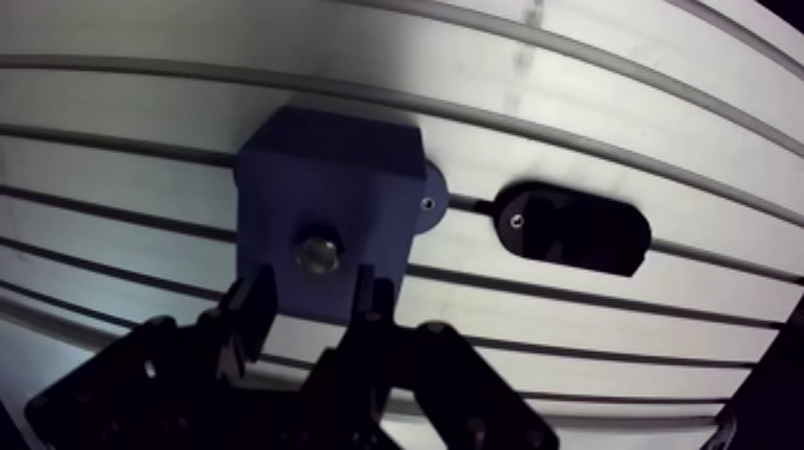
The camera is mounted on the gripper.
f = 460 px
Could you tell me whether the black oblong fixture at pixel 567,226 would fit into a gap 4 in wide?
Yes.
